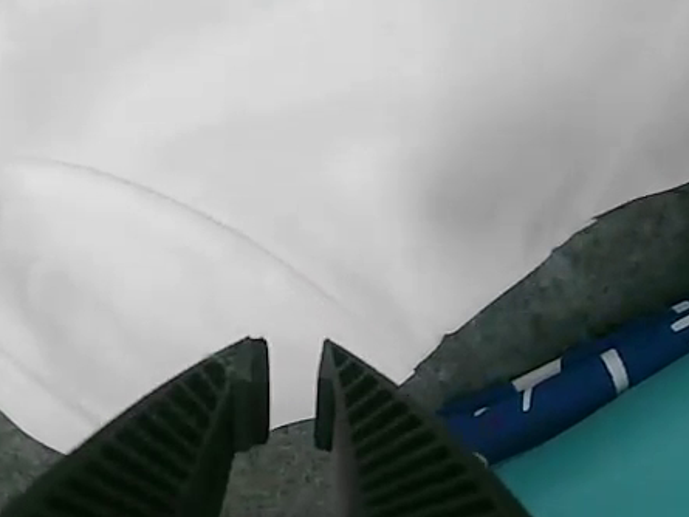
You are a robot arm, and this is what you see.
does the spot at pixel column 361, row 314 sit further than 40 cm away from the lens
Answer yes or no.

no

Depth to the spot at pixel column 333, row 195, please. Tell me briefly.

Close to 18.8 cm.

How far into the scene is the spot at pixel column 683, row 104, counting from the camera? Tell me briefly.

Around 18.1 cm.

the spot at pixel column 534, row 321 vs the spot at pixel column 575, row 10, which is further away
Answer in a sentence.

The spot at pixel column 534, row 321 is the farther one.

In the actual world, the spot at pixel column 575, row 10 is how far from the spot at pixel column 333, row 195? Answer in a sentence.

That's roughly 7.5 cm.

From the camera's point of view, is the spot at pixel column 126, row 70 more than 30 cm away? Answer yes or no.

no

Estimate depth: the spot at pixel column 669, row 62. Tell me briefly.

Roughly 17.6 cm from the viewpoint.

